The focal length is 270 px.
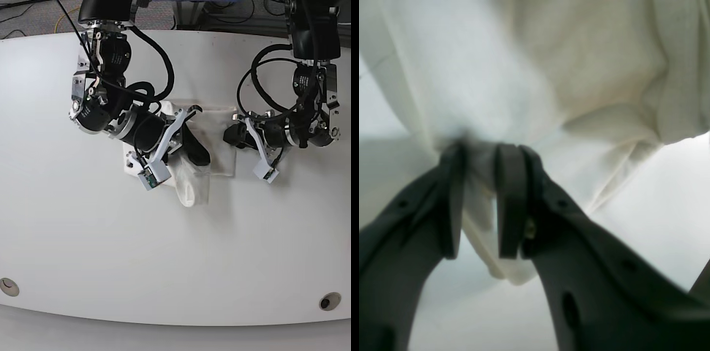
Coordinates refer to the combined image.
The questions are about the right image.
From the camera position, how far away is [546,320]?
159 mm

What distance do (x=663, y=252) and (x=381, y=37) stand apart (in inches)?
9.31

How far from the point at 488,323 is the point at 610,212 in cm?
10.3

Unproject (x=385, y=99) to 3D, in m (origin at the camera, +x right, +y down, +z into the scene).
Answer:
(-0.060, -0.031, 0.098)

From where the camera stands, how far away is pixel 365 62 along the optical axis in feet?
0.30

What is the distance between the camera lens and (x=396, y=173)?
0.337ft

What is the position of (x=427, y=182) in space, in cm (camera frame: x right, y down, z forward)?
(-3.6, 0.2, 8.4)

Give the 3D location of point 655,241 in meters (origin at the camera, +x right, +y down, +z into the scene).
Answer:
(0.090, 0.050, 0.221)

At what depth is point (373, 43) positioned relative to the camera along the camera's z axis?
0.308 ft

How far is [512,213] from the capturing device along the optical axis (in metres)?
0.09

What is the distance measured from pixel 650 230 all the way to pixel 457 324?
0.16 meters

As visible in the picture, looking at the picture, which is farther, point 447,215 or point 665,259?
point 665,259

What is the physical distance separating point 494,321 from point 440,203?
8.9 centimetres

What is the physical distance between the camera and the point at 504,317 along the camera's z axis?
141 millimetres

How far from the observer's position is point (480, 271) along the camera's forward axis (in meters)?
0.13

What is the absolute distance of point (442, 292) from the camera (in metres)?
0.12

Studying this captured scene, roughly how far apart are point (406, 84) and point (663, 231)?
8.34 inches

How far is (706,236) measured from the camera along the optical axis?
272 millimetres

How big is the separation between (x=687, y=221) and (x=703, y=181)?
4.2 cm

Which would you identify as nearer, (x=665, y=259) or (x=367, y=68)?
(x=367, y=68)
